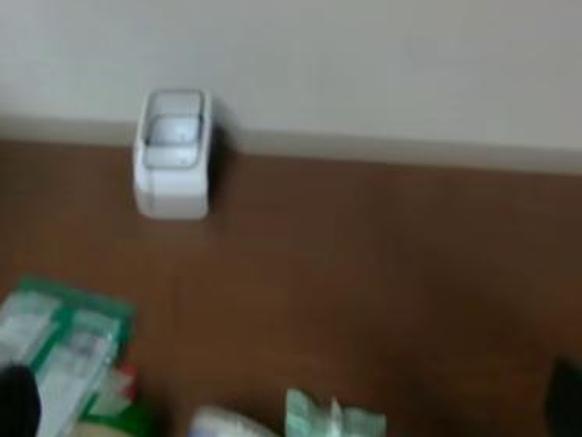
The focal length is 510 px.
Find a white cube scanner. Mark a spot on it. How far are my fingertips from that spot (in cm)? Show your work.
Where the fingertips would meet: pixel (281, 403), depth ≈ 9.5 cm
White cube scanner: pixel (178, 124), depth ≈ 62.9 cm
Ahead = object depth - fingertip depth = 62.9 - 9.5 = 53.4 cm
Right of the fingertips ≈ -12.9 cm
Down from the fingertips ≈ -15.1 cm
Straight-line distance = sqrt(ahead^2 + right^2 + down^2) = sqrt(53.4^2 + (-12.9)^2 + (-15.1)^2) = 57.0 cm
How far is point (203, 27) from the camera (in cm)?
60.7
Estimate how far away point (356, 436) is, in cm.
41.4
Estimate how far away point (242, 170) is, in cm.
68.9
